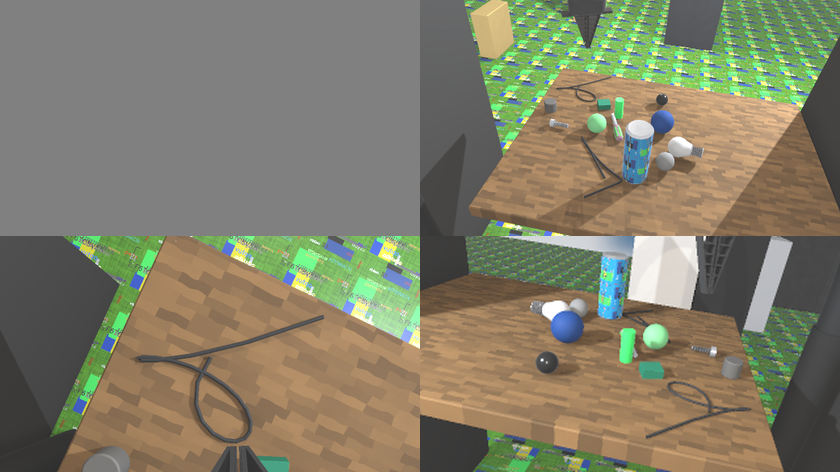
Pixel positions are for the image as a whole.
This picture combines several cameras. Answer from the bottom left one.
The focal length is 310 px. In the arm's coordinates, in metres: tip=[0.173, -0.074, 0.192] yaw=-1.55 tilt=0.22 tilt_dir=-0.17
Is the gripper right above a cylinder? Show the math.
Cylinder: pixel (105, 468)
Going straight down, the gripper lands at: (229, 412)
Gap right in the image ≈ -0.101 m
Gap up in the image ≈ -0.036 m
Image right, in the arm's axes = (cos(yaw), sin(yaw)) = (cos(-1.55), sin(-1.55)) = (0.021, -1.000)
Image up, in the arm's axes = (-sin(yaw), cos(yaw)) = (1.000, 0.021)
Move = gap right × image right + gap up × image up = -0.101 × (0.021, -1.000) + (-0.036) × (1.000, 0.021) = (-0.038, 0.100) m
Target = tip + move = (0.173, -0.074) + (-0.038, 0.100) = (0.135, 0.026) m
Length of the move = √((-0.038)² + 0.100²) = 0.107 m
Lined up (within 0.02 m)? 0.107 ≥ 0.02, so no
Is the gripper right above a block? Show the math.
Block: pixel (277, 469)
Going straight down, the gripper lands at: (229, 412)
Gap right in the image ≈ 0.039 m
Gap up in the image ≈ -0.050 m
Image right, in the arm's axes = (cos(yaw), sin(yaw)) = (cos(-1.55), sin(-1.55)) = (0.021, -1.000)
Image up, in the arm's axes = (-sin(yaw), cos(yaw)) = (1.000, 0.021)
Move = gap right × image right + gap up × image up = 0.039 × (0.021, -1.000) + (-0.050) × (1.000, 0.021) = (-0.049, -0.040) m
Target = tip + move = (0.173, -0.074) + (-0.049, -0.040) = (0.124, -0.114) m
Length of the move = √((-0.049)² + (-0.040)²) = 0.063 m
Lined up (within 0.02 m)? 0.063 ≥ 0.02, so no
